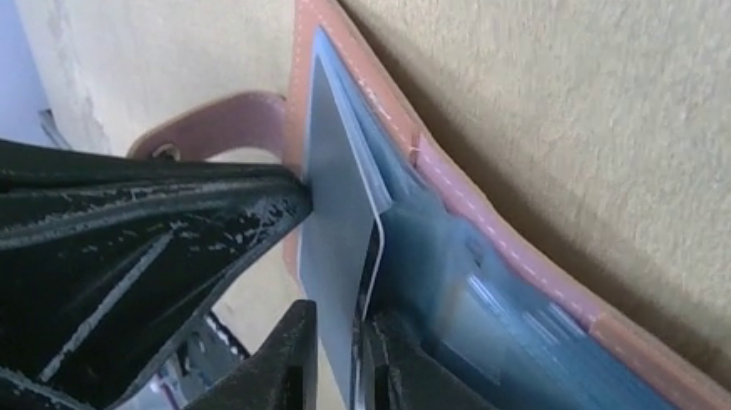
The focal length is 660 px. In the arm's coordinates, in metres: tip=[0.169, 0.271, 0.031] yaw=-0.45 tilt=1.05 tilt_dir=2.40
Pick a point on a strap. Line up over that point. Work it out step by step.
Strap: pixel (241, 119)
Going straight down, the gripper lands at: (415, 280)
Offset right in the picture ~ -0.064 m
Offset up in the picture ~ 0.019 m
Picture right, in the arm's axes = (cos(yaw), sin(yaw)) = (cos(-0.45), sin(-0.45)) = (0.900, -0.435)
Picture up, in the arm's axes = (-sin(yaw), cos(yaw)) = (0.435, 0.900)
Move = offset right * picture right + offset up * picture up = -0.064 * (0.900, -0.435) + 0.019 * (0.435, 0.900) = (-0.049, 0.045) m
Goal = tip + move = (0.169, 0.271) + (-0.049, 0.045) = (0.120, 0.316) m
Length of the move = sqrt((-0.049)**2 + 0.045**2) = 0.067 m
Lined up before moving (within 0.02 m)? 0.067 >= 0.02, so no
